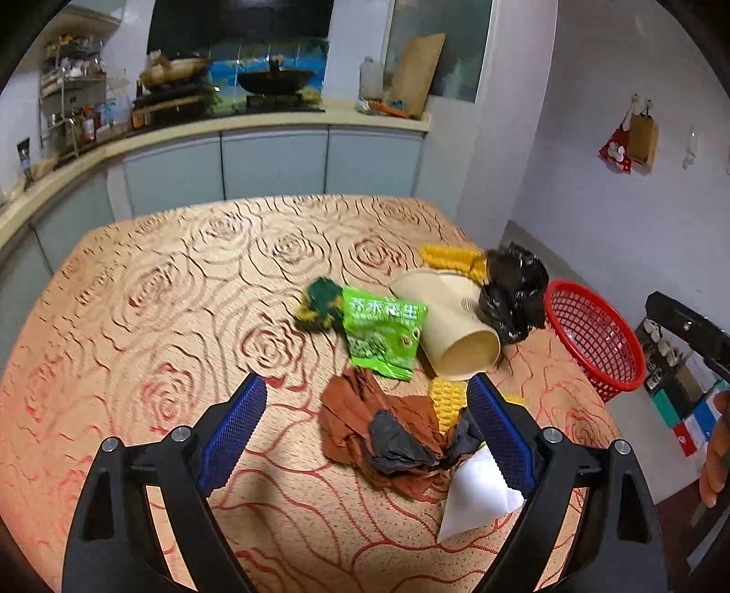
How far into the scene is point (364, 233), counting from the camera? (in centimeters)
35.5 centimeters
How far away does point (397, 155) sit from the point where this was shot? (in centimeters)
96.2 centimeters
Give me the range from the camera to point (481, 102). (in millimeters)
646 millimeters
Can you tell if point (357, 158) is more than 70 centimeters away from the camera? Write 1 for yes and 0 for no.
1
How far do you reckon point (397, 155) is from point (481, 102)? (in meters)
0.396 meters
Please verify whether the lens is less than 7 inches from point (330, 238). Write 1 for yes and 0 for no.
0
